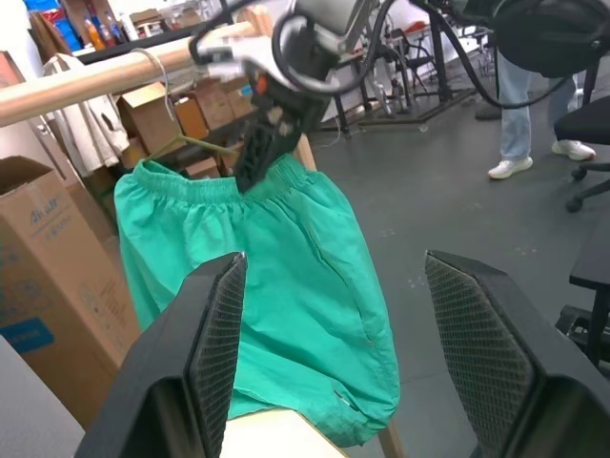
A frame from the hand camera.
Prompt: Which is at less depth: point (318,174) or point (310,27)?
a: point (310,27)
b: point (318,174)
Response: a

Prompt: How far into the scene is point (215,208), counting from the camera?
a: 0.383 metres
b: 0.191 metres
Response: a

Prompt: If I'm looking through this camera, how far away is point (15,234)?
a: 0.880 metres
b: 1.380 metres
Response: a

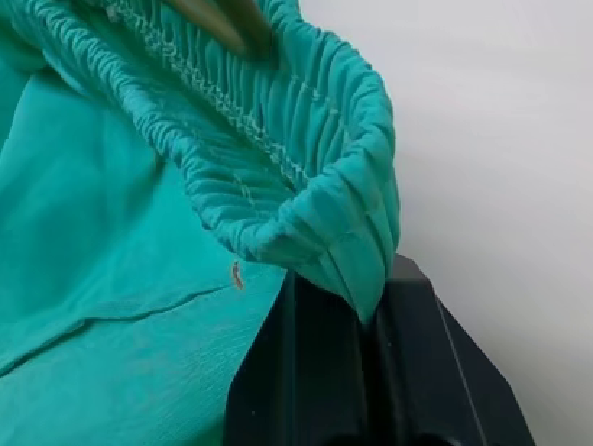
Prompt: Which is at less depth: point (94,356) or point (90,146)?
a: point (90,146)
b: point (94,356)
Response: b

Prompt: How far into the scene is point (129,401), counting from the camera?
a: 0.218 metres
b: 0.102 metres
c: 0.047 metres
Response: b

Prompt: If I'm looking through this camera, how far away is point (42,165)?
a: 0.134 metres
b: 0.093 metres
Response: a

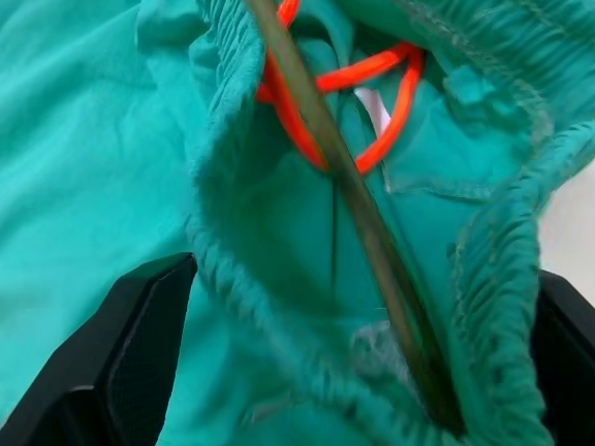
Prompt: How far into the scene is point (428,380), counting from the camera?
a: 0.096 metres
b: 0.162 metres
Response: a

Prompt: If I'm looking through this camera, how far away is point (486,19)?
a: 0.052 metres
b: 0.353 metres
c: 0.099 metres
d: 0.187 metres
Response: c

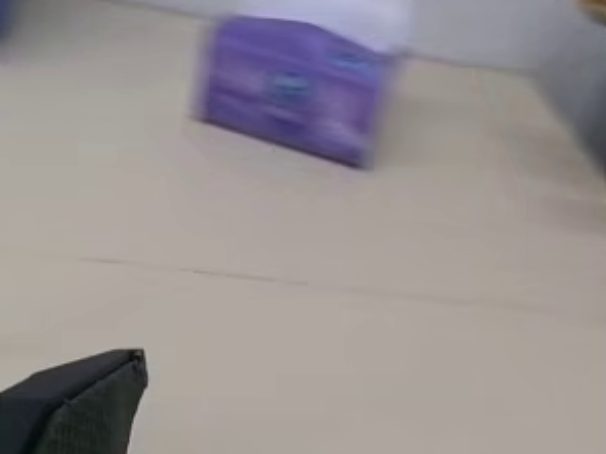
Prompt: How far into the scene is point (296,15), counting from the camera?
a: 0.540 metres
b: 1.182 metres
c: 0.246 metres
Response: a

Prompt: If I'm looking through this camera, how far away is point (214,120)?
a: 0.534 metres
b: 0.360 metres
c: 0.791 metres
d: 1.172 metres
Response: a

